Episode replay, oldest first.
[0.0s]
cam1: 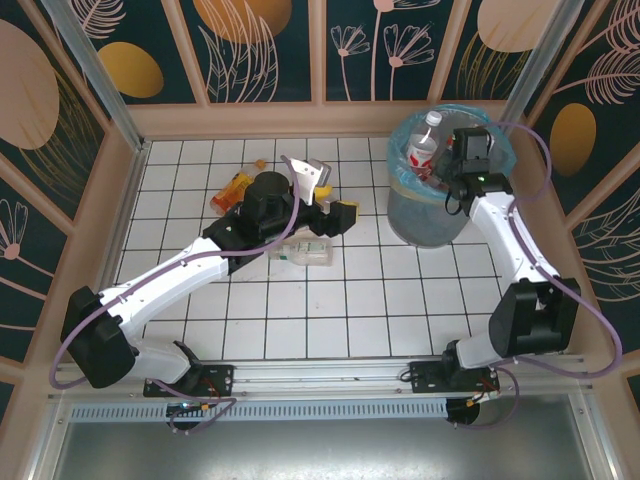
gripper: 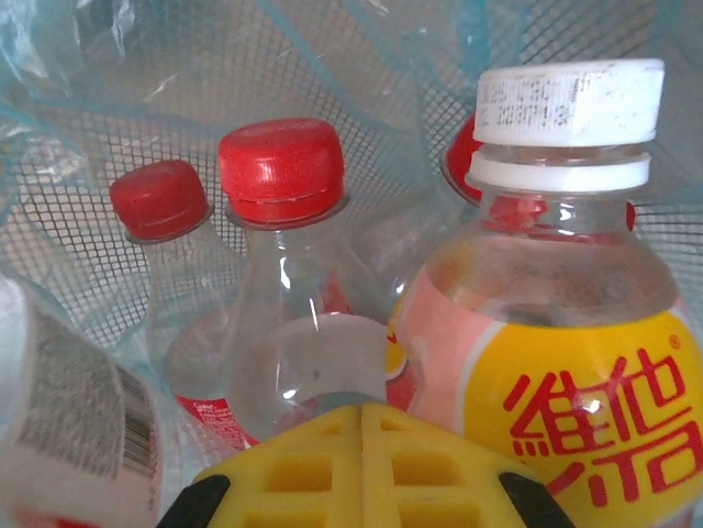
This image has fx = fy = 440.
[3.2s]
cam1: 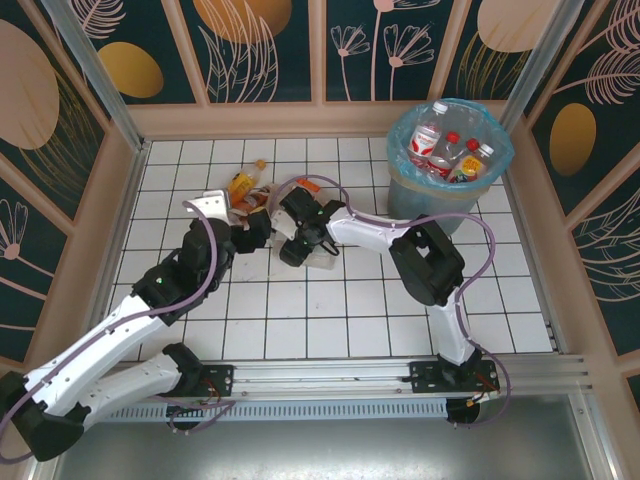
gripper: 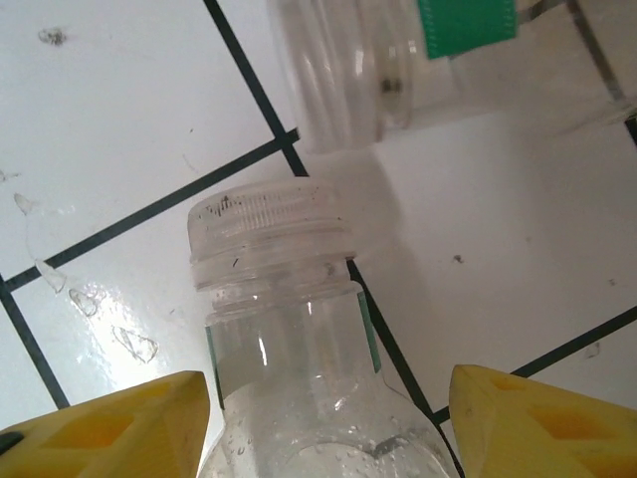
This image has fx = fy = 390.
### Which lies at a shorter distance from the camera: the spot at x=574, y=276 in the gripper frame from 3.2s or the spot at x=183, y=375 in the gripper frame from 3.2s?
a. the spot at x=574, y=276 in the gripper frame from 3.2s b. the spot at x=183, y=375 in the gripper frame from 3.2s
b.

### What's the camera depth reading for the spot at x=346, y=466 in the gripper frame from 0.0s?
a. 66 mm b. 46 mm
a.

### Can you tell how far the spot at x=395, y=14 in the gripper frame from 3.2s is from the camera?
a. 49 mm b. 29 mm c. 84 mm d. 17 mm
c.

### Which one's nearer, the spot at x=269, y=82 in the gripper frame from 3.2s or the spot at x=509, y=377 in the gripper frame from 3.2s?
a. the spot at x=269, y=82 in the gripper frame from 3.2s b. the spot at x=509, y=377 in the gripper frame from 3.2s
b.

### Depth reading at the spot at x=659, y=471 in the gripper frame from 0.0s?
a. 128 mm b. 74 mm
b.

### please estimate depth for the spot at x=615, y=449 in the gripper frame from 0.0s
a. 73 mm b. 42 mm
a.

